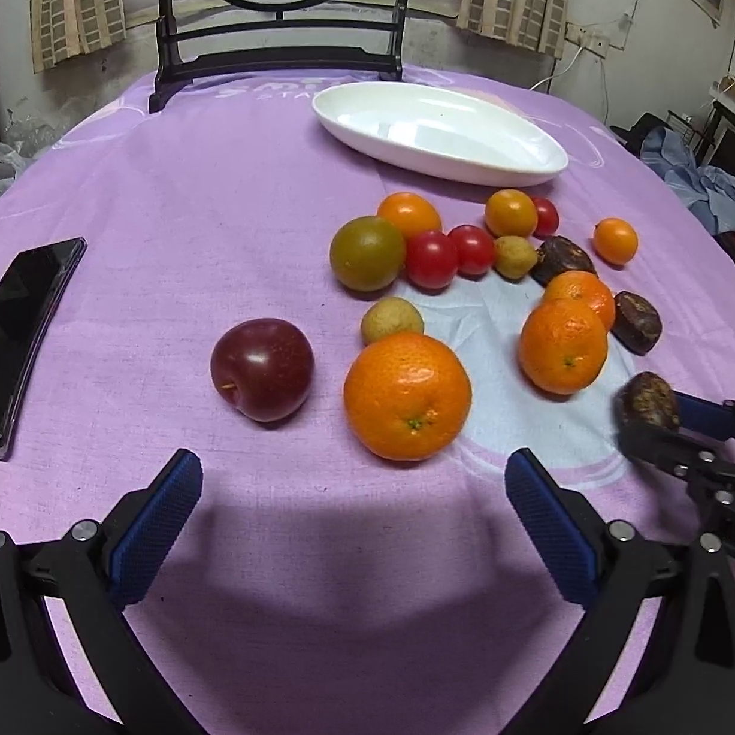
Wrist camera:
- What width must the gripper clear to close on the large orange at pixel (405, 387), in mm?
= 43
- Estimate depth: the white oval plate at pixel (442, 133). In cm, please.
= 33.4
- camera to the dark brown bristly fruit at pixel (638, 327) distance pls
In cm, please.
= 17.2
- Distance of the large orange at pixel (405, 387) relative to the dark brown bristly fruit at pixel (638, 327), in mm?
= 169
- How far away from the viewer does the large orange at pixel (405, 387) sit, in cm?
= 11.3
